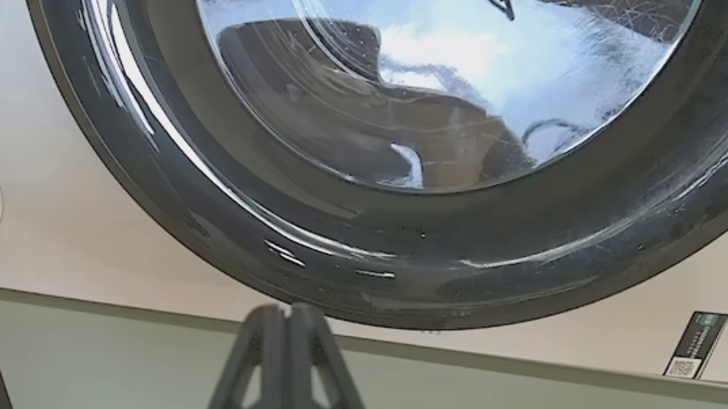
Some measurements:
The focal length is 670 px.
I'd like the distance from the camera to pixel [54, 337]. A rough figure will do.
61 cm

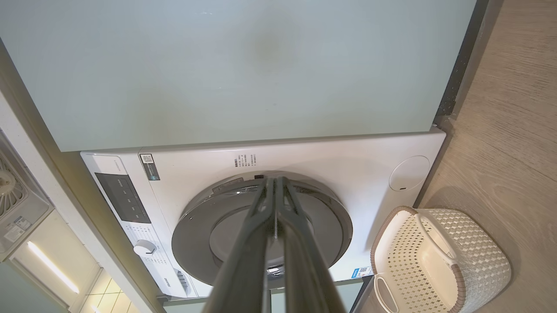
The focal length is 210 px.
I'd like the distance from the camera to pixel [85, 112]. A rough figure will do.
36 cm

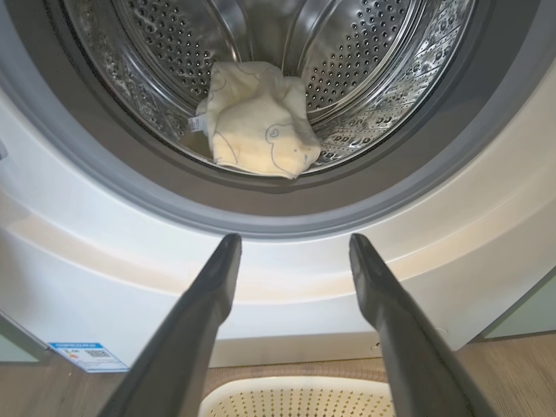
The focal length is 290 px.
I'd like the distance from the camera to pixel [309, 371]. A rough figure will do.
34 cm

